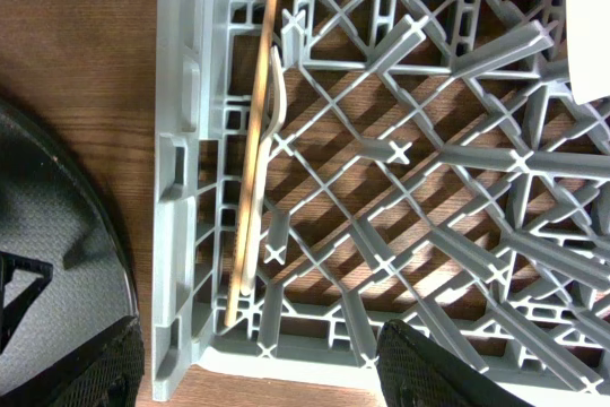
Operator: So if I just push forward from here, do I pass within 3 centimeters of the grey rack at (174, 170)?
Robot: no
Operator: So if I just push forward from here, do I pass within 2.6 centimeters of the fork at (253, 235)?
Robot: no
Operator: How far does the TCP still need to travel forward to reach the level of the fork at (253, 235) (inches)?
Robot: 5.4 inches
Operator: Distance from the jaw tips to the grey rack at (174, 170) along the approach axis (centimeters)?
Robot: 10.8 centimeters
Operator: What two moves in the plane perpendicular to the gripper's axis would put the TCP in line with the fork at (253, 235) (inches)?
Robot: left 0.2 inches; down 1.9 inches
